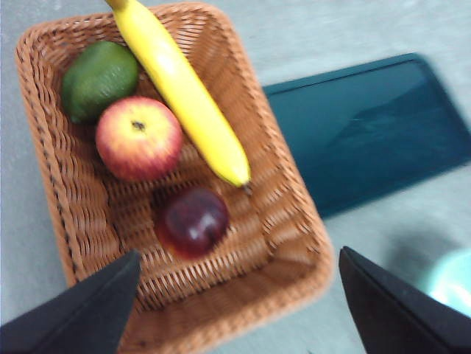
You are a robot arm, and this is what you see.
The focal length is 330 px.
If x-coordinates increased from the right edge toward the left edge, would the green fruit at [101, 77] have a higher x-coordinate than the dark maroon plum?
Yes
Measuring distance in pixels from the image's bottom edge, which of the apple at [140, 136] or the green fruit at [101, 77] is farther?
The green fruit
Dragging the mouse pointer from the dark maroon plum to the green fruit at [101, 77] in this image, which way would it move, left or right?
Left
